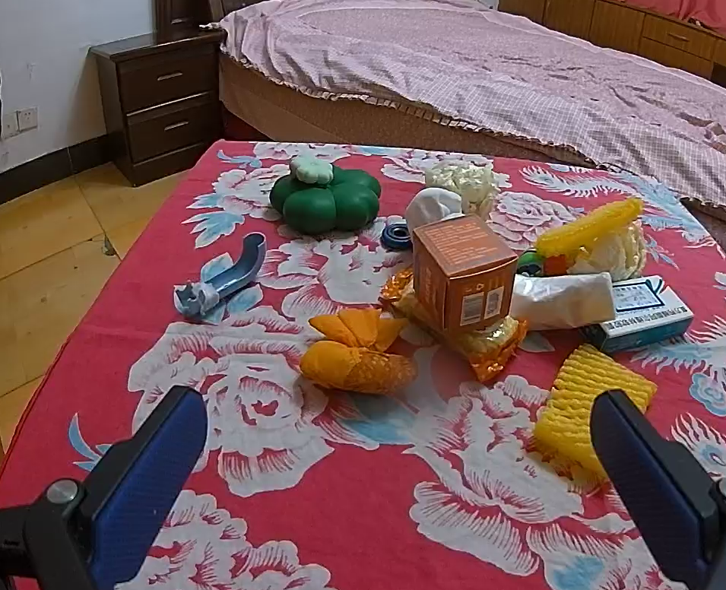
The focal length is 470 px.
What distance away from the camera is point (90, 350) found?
0.27 metres

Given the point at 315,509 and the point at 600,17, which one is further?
the point at 600,17

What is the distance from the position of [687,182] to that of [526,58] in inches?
37.18

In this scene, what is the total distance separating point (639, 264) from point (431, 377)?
7.59 inches

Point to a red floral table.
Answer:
[378, 546]

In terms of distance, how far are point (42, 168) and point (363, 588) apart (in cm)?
201.1

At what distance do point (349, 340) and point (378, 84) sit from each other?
38.79 inches

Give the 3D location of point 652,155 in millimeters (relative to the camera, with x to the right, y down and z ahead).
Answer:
(555, -262, 746)

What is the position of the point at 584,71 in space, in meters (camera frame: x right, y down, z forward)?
(0.771, -0.781, 1.374)

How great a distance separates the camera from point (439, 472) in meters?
0.22

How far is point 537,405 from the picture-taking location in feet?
0.82

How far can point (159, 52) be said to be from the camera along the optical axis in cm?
135.7

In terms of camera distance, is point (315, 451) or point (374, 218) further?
point (374, 218)

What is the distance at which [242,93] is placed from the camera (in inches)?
58.14

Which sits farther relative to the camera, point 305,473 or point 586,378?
point 586,378

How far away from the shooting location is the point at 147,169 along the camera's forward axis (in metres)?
1.58

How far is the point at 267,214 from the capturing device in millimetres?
399

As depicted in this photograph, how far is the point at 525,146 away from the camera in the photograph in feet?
2.84
